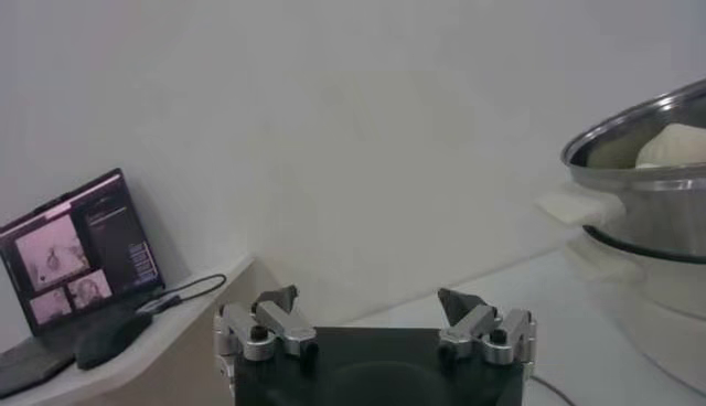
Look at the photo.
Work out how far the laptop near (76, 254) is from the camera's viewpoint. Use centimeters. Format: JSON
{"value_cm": 74.4}
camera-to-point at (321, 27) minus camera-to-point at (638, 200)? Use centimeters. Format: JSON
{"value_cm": 33.4}
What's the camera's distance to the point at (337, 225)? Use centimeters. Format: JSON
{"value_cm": 67.6}
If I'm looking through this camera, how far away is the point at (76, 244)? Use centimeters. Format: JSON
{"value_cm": 74.2}
